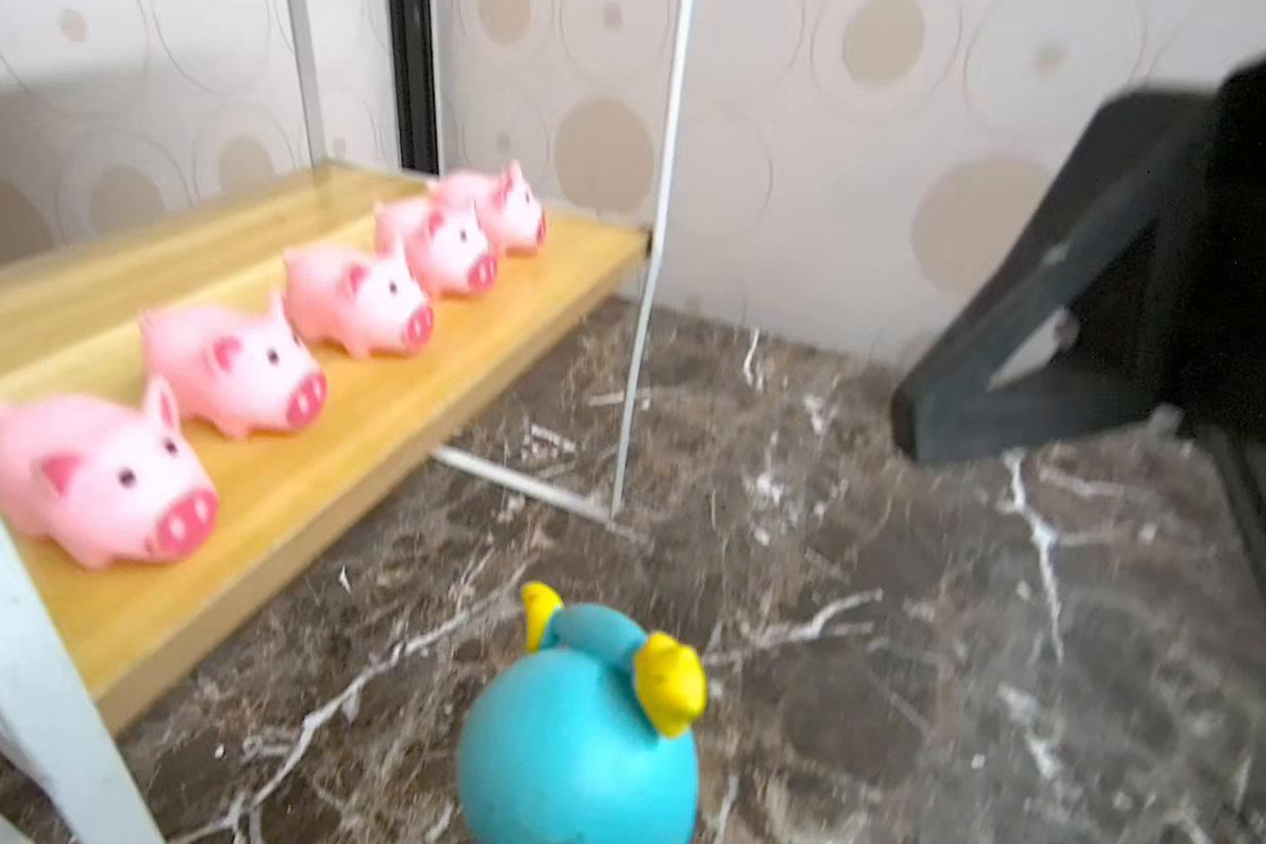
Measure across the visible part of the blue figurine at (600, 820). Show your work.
Physical size ≈ 2.6 cm
Edges: (463, 809), (692, 829)
Size in the image = √((692 − 463)² + (829 − 809)²) = 230 px
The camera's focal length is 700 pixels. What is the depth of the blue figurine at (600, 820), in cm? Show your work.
Distance from the camera = focal length × physical size ÷ size in the image = 700 × 2.6 ÷ 230 = 7.9 cm
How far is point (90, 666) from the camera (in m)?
0.132
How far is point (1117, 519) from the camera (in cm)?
43.4
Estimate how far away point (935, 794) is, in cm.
29.3
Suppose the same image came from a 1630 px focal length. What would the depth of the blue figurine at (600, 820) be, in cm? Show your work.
Distance from the camera = focal length × physical size ÷ size in the image = 1630 × 2.6 ÷ 230 = 18.4 cm
